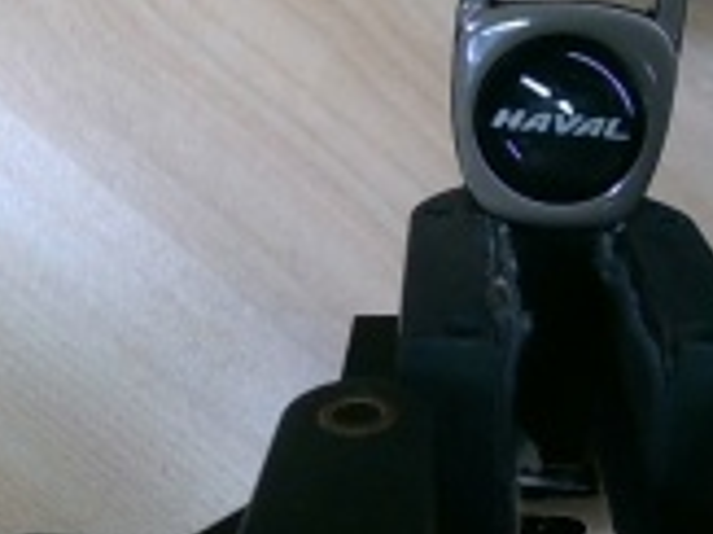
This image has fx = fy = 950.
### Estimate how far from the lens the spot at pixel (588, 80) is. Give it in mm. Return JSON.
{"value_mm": 75}

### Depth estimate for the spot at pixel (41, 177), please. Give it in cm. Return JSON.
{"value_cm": 20.5}

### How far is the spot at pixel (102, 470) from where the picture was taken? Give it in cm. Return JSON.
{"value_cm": 20.8}

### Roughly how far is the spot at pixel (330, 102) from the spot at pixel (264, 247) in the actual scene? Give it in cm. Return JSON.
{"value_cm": 3.3}

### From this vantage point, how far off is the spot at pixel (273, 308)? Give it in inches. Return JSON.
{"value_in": 7.9}

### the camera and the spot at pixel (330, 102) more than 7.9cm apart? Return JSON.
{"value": true}

